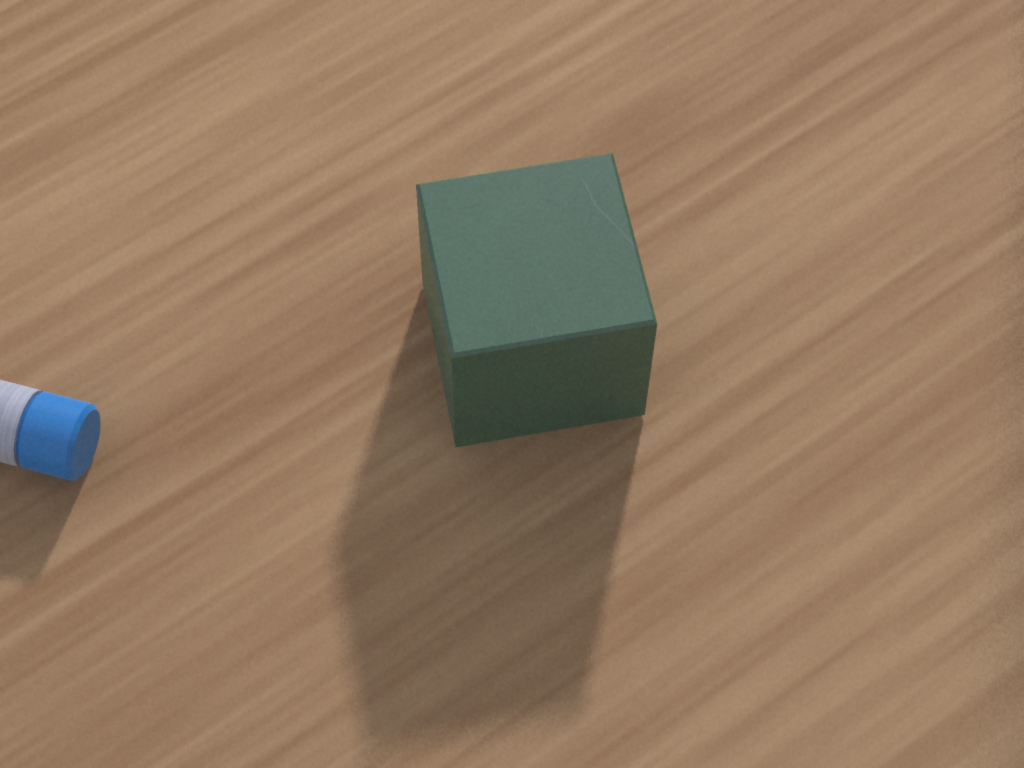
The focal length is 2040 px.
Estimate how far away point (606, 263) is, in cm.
40.1
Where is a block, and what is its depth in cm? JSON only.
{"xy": [535, 299], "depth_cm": 39.7}
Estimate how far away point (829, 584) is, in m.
0.413
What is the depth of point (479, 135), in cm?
46.4
